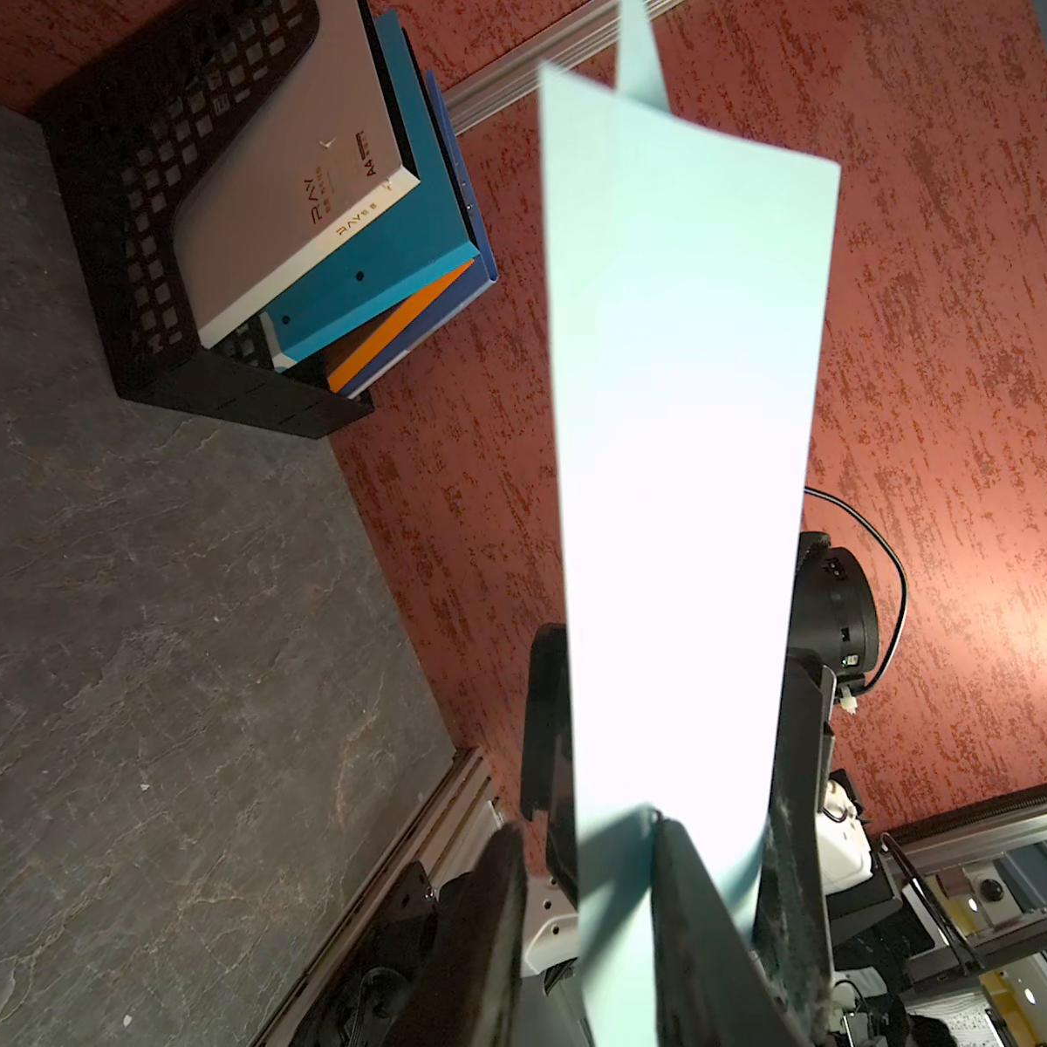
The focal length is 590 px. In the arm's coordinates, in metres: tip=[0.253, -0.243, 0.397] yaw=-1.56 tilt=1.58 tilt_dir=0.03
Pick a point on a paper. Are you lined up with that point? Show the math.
Paper: pixel (685, 215)
Spot straight below the gripper: (589, 853)
Gap right in the image ≈ -0.074 m (measured parallel to the ground, though from here the point appears right of the landing spot)
Gap up in the image ≈ 0.006 m
Image right, in the arm's axes = (cos(yaw), sin(yaw)) = (cos(-1.56), sin(-1.56)) = (0.011, -1.000)
Image up, in the arm's axes = (-sin(yaw), cos(yaw)) = (1.000, 0.011)
Move = gap right × image right + gap up × image up = -0.074 × (0.011, -1.000) + 0.006 × (1.000, 0.011) = (0.005, 0.074) m
Target = tip + move = (0.253, -0.243) + (0.005, 0.074) = (0.258, -0.169) m
Distance to move = √(0.005² + 0.074²) = 0.074 m
Lined up (within 0.02 m)? 0.074 ≥ 0.02, so no
